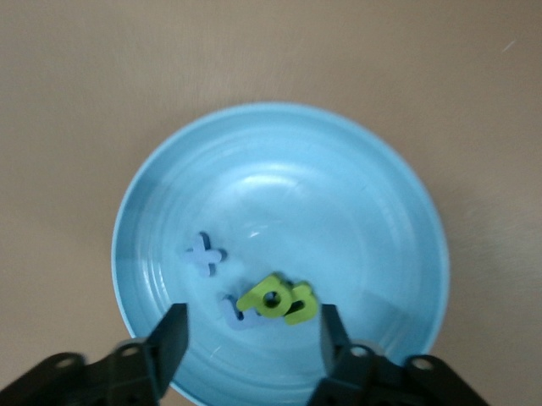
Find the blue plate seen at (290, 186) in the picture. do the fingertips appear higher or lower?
Lower.
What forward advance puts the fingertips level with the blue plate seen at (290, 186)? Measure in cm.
About 4.8cm.
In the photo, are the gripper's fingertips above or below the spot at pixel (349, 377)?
Above.
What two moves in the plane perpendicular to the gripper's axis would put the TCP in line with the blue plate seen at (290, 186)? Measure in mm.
21mm right, then 71mm up.
